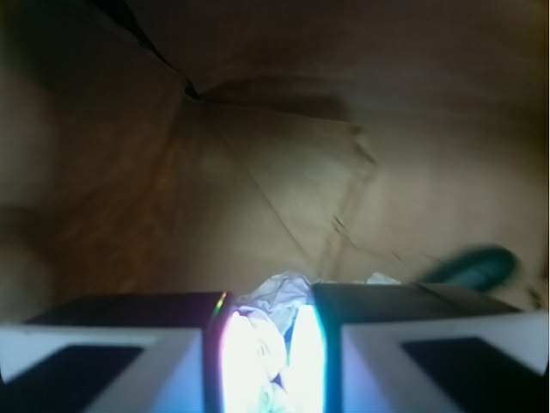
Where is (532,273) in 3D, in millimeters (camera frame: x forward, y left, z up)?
(115, -122, -28)

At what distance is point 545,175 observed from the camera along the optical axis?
11.5 centimetres

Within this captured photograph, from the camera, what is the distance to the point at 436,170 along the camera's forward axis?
123mm

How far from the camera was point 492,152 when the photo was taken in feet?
0.39

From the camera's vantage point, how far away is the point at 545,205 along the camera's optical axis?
115mm

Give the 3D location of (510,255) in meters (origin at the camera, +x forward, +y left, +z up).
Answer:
(0.117, -0.111, -0.020)

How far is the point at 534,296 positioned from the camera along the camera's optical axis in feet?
0.37

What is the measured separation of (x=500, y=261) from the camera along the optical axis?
0.384ft

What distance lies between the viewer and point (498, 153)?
0.12 m

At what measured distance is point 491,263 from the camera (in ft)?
0.39

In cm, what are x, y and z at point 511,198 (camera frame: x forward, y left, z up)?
(11.7, -11.2, 0.6)

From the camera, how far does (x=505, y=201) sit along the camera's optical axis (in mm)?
118
